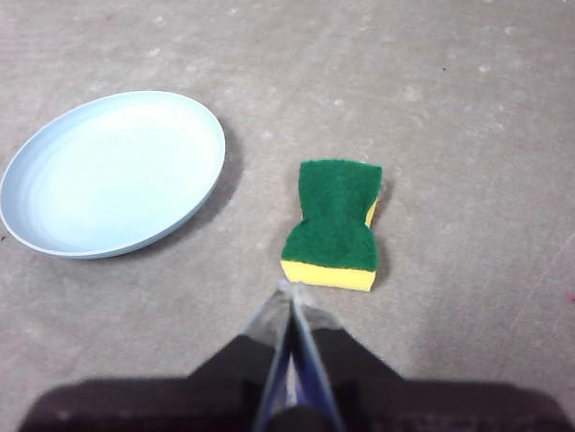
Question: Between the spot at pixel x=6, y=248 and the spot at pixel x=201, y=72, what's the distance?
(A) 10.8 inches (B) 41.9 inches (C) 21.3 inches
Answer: A

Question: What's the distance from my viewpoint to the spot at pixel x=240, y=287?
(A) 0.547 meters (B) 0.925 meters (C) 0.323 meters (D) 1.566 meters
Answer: C

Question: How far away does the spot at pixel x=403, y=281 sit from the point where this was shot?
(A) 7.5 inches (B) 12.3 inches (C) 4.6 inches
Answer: B

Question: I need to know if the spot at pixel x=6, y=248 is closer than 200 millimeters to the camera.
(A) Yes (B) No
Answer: B

